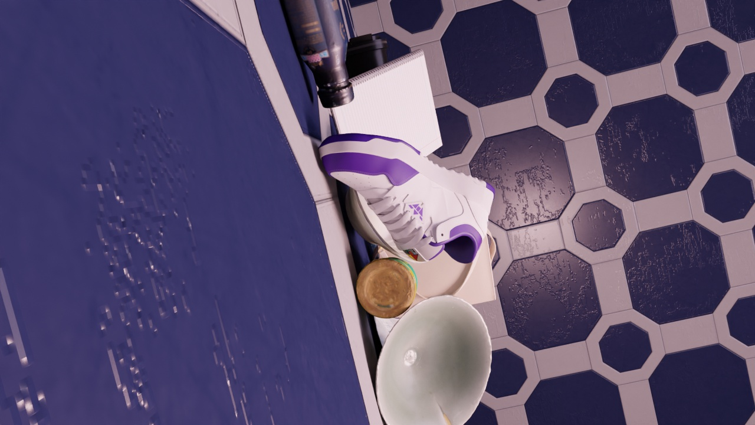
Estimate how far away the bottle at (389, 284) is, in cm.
69.8
